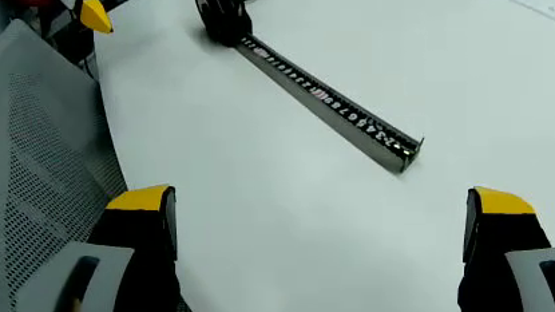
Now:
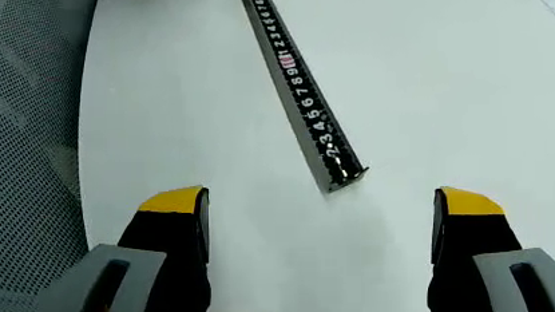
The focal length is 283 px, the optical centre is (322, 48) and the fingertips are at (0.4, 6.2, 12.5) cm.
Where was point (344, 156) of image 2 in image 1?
[400, 141]
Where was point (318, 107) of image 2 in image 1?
[363, 117]
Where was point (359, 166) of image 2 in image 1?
[415, 142]
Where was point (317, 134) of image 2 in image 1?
[373, 135]
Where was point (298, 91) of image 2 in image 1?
[341, 111]
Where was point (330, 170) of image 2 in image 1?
[398, 155]
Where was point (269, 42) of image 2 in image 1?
[297, 86]
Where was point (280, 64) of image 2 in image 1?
[316, 98]
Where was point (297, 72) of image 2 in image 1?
[333, 99]
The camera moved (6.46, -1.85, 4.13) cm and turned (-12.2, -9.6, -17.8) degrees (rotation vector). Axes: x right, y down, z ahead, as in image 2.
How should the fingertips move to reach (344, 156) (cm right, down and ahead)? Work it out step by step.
Match in image 1: (400, 141)
Lens distortion: small
Corrected for the turn = (400, 141) rotated by (12.2, 9.6, 17.8) degrees = (424, 108)
Parallax in x = 424 − 344 = 80 px
Pixels from centre = 424 − 322 = 102 px
Depth = (focal length × move right − pixels from centre × move ahead) / parallax = (283 × 6.46 − 102 × 4.13) / 80 = (1828.18 − 421.26) / 80 = 1406.92 / 80 = 17.6 cm
Right of the camera ≈ 1.4 cm
Down from the camera ≈ 7.0 cm
From the fingertips = (right, down, depth) − fingertips = (1.4, 7.0, 17.6) − (0.4, 6.2, 12.5) = (1.0, 0.8, 5.1) cm
Would the fingertips close on that exact spot? no
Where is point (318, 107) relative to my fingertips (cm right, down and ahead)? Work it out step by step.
Match in image 1: (363, 117)
Lens distortion: small
Corrected for the turn = (363, 117) rotated by (12.2, 9.6, 17.8) degrees = (396, 74)
Parallax in x = 396 − 318 = 78 px
Pixels from centre = 396 − 322 = 74 px
Depth = (focal length × move right − pixels from centre × move ahead) / parallax = (283 × 6.46 − 74 × 4.13) / 78 = (1828.18 − 305.62) / 78 = 1522.56 / 78 = 19.5 cm
Right of the camera = (x − centre x) × depth / focal length = (318 − 322) × 19.5 / 283 = -0.3 cm
Down from the camera = (y − centre y) × depth / focal length = (107 − 48) × 19.5 / 283 = 4.1 cm
From the fingertips = (right, down, depth) − fingertips = (-0.3, 4.1, 19.5) − (0.4, 6.2, 12.5) = (-0.7, -2.1, 7.0) cm
Would the fingertips close on that exact spot? no
